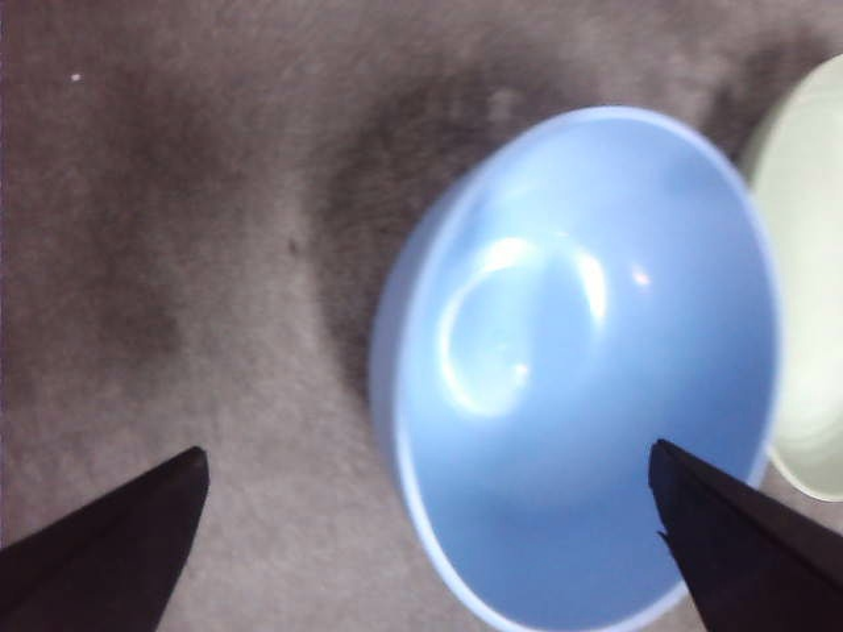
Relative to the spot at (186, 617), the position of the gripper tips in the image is higher.
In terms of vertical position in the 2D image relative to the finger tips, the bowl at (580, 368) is further up.
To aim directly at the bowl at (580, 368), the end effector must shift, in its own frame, down.
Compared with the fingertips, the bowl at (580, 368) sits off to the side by 5.2 cm right.
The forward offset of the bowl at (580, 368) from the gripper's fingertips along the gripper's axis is 8.9 cm.
